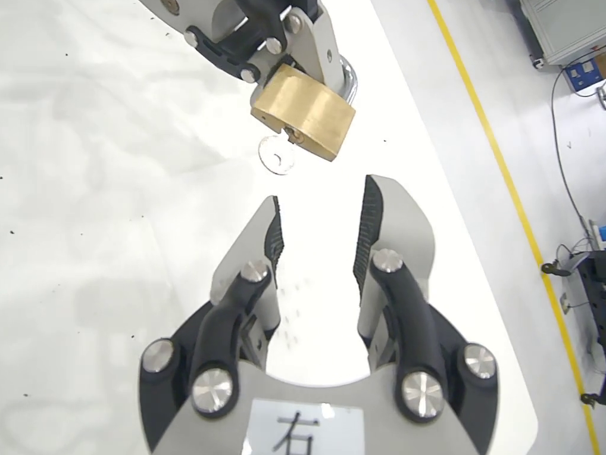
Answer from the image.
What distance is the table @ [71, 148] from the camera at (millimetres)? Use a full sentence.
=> Measured from the camera, the table @ [71, 148] is 254 mm away.
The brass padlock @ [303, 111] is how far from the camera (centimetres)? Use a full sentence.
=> Looking through the camera, the brass padlock @ [303, 111] is about 13.2 cm away.
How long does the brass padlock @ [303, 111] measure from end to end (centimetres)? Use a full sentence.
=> The object referred to as the brass padlock @ [303, 111] is roughly 4.6 cm long.
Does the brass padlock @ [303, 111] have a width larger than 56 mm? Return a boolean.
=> false
